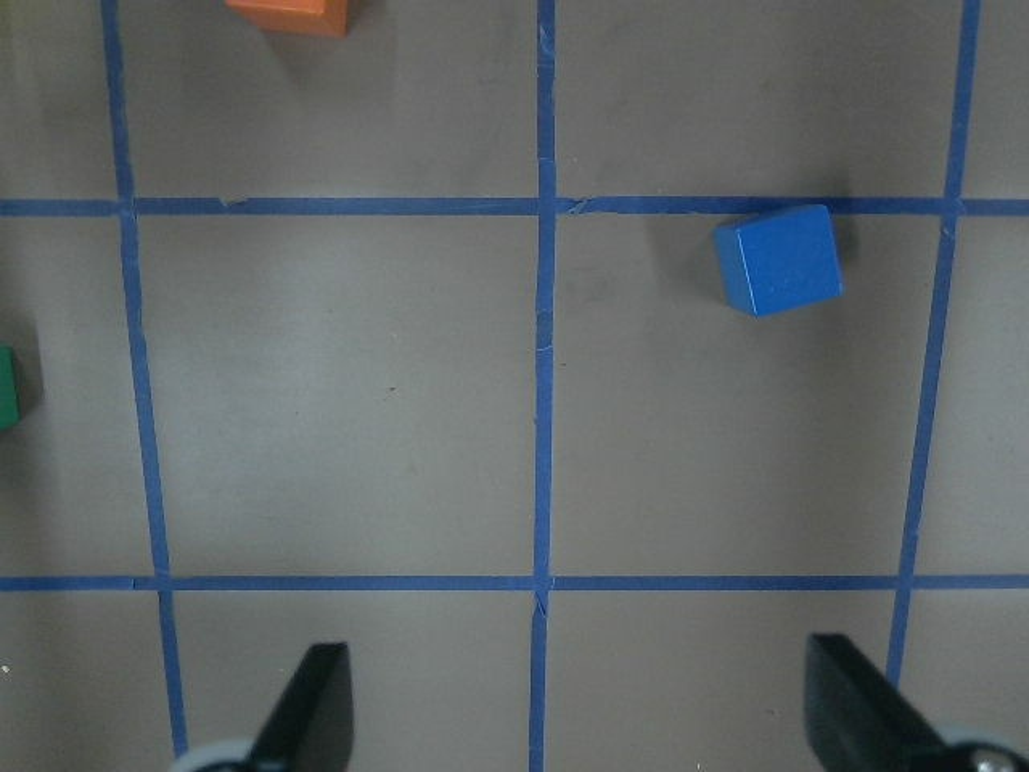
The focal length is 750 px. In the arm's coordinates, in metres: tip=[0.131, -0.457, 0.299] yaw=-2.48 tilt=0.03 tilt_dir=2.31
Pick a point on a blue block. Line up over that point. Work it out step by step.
Blue block: at (780, 264)
Spot straight below the gripper: (536, 407)
Offset right in the image ≈ 0.129 m
Offset up in the image ≈ 0.083 m
Image right, in the arm's axes = (cos(yaw), sin(yaw)) = (cos(-2.48), sin(-2.48)) = (-0.789, -0.614)
Image up, in the arm's axes = (-sin(yaw), cos(yaw)) = (0.614, -0.789)
Move = offset right * image right + offset up * image up = 0.129 * (-0.789, -0.614) + 0.083 * (0.614, -0.789) = (-0.051, -0.145) m
Target = tip + move = (0.131, -0.457) + (-0.051, -0.145) = (0.080, -0.602) m
Length of the move = sqrt((-0.051)^2 + (-0.145)^2) = 0.154 m
Lined up to begin with (within 0.02 m)? 0.154 >= 0.02, so no
